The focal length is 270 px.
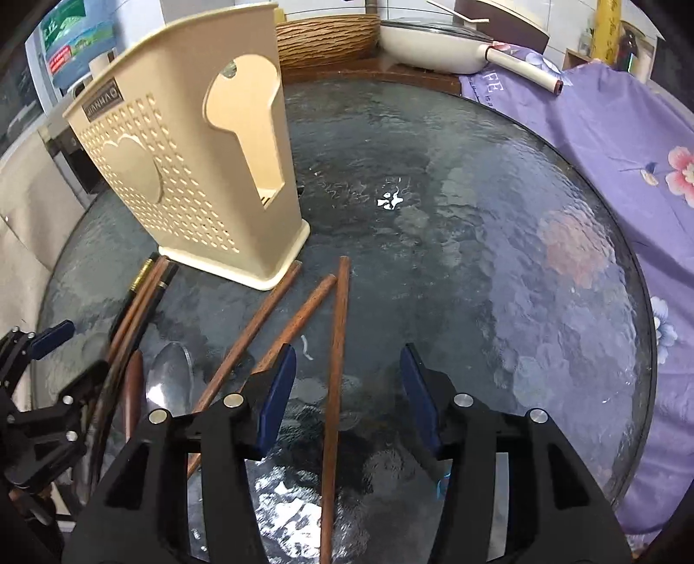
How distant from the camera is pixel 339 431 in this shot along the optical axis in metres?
0.122

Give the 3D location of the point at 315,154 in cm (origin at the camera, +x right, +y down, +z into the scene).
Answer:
(-3.3, -13.2, 25.8)

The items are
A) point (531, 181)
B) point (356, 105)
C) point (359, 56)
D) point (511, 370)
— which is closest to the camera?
point (511, 370)

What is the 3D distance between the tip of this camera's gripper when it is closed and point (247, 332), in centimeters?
6.3

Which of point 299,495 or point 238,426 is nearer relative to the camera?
point 238,426

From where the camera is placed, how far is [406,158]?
244 millimetres

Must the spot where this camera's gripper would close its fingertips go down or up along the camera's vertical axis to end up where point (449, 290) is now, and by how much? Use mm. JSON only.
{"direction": "up", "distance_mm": 30}

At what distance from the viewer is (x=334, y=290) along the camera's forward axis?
0.167m

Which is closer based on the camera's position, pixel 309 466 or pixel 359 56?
pixel 309 466

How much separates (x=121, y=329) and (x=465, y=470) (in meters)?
0.228

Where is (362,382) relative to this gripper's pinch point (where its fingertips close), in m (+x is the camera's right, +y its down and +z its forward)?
(0.008, 0.018, 0.006)

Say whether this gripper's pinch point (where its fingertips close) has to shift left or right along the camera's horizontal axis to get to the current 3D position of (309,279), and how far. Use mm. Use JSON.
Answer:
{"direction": "left", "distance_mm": 25}

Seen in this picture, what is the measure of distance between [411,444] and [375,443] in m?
0.018

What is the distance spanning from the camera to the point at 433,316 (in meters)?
0.153

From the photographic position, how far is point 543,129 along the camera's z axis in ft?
1.227

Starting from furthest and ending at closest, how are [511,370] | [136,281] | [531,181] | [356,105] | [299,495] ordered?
[356,105]
[531,181]
[136,281]
[511,370]
[299,495]

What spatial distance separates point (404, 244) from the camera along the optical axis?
18.3 centimetres

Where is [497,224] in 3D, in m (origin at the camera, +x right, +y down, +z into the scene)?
(0.124, -0.046, 0.191)

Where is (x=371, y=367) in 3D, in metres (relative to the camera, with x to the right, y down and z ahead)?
(0.013, 0.048, 0.140)

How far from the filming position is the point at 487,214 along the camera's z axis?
19.7 centimetres

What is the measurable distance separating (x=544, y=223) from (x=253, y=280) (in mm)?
247

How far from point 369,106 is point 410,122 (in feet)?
0.268

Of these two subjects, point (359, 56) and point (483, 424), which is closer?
point (483, 424)

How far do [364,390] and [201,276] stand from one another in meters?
0.141

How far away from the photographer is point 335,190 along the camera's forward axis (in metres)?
0.220

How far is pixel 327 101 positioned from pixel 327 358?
389mm

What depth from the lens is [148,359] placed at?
0.476 ft
